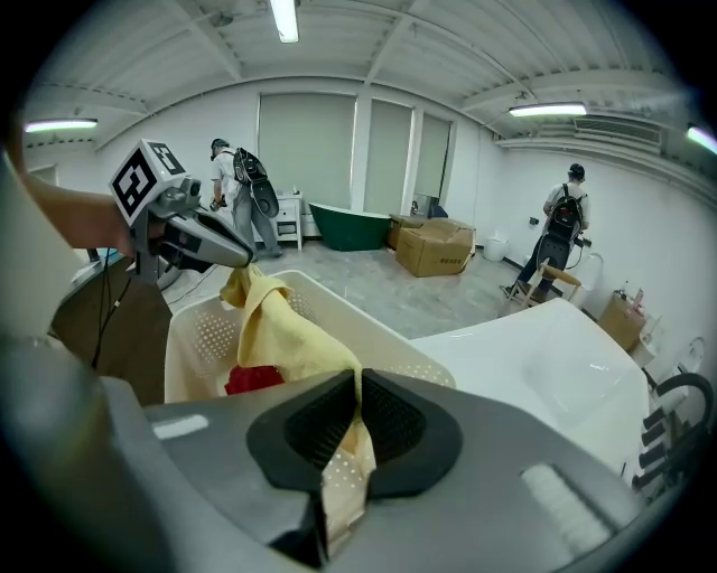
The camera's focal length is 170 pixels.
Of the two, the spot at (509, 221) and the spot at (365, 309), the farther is the spot at (509, 221).
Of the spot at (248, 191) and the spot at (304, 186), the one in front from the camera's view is the spot at (248, 191).
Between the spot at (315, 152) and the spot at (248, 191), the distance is 1.54 meters.
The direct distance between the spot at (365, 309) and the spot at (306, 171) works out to 2.63 meters.
